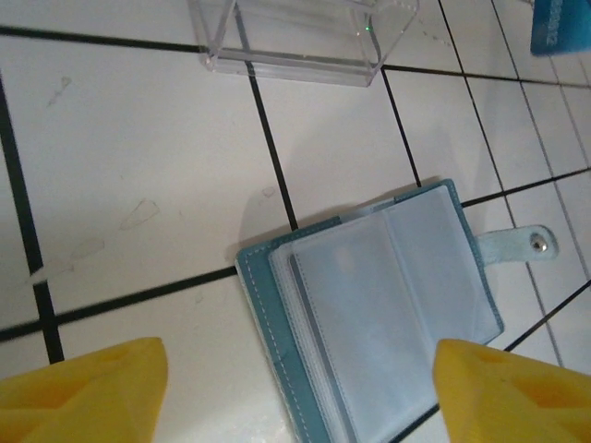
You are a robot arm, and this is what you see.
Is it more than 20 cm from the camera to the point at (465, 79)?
yes

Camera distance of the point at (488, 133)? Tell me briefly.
About 29.0 cm from the camera.

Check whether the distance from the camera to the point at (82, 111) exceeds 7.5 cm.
yes

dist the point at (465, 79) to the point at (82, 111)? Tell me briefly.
Straight line: 27.8 cm.

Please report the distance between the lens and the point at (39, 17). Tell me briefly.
Roughly 13.1 cm.

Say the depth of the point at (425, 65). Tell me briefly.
Roughly 26.1 cm from the viewpoint.

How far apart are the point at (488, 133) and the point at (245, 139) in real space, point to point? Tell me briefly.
~22.0 cm

